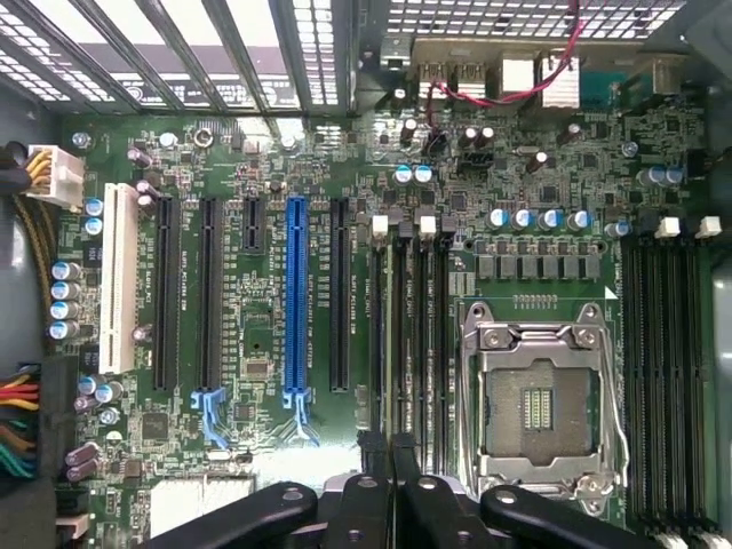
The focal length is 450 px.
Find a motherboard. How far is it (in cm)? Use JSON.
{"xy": [321, 285], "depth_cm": 21.7}
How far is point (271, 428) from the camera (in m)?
0.213
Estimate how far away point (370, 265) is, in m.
0.217
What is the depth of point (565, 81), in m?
0.196
